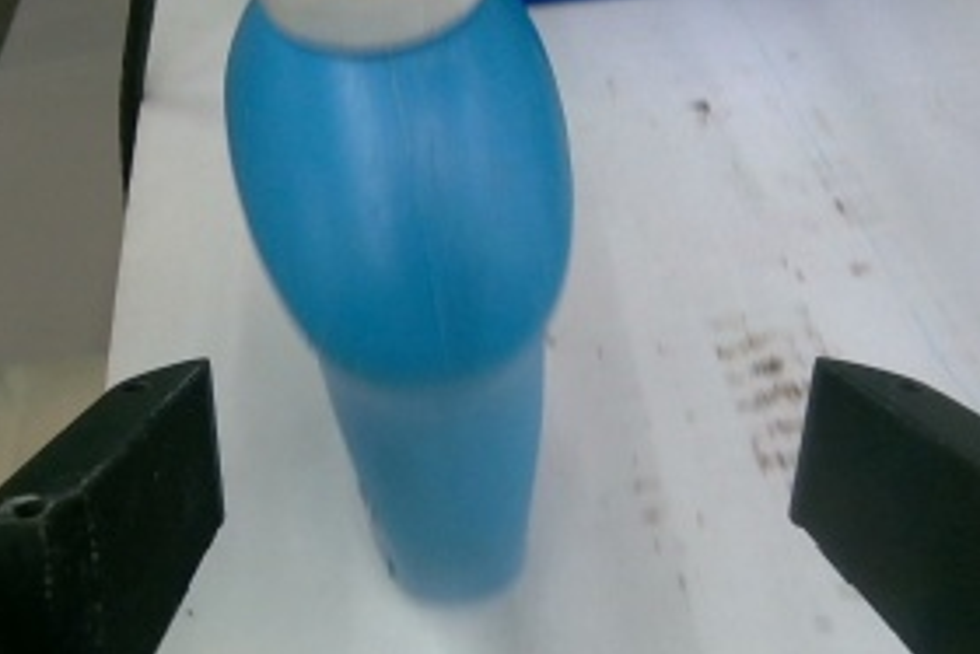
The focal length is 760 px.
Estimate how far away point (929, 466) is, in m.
0.077
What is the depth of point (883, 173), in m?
0.310
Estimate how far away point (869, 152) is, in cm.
31.7
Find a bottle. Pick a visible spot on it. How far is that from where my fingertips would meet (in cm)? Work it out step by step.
Where the fingertips would meet: pixel (495, 418), depth ≈ 11.2 cm
Bottle: pixel (414, 257), depth ≈ 10.2 cm
Ahead = object depth − fingertip depth = 10.2 − 11.2 = -1.0 cm
Right of the fingertips ≈ -1.2 cm
Down from the fingertips ≈ -2.2 cm
Distance = √(ahead² + right² + down²) = √((-1.0)² + (-1.2)² + (-2.2)²) = 2.7 cm
